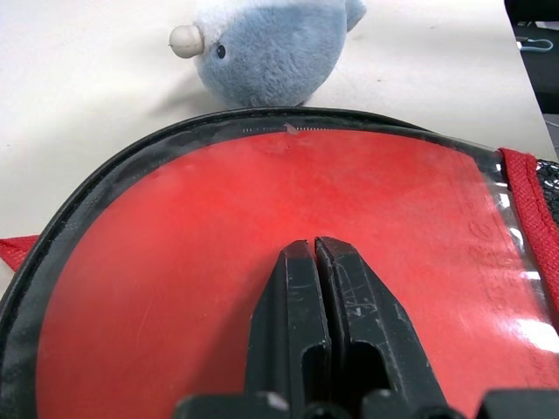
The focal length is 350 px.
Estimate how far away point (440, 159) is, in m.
0.133
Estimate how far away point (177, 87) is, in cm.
20.7
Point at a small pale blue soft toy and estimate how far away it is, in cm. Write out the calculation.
Location: (265, 52)
Endpoints: (175, 53), (340, 53)
Size in pixels = 340 − 175 = 165 px
True size ≈ 8.0 cm
Distance = focal length × true size ÷ size in pixels = 350 × 8.0 ÷ 165 = 17.0 cm
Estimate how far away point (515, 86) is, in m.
0.218
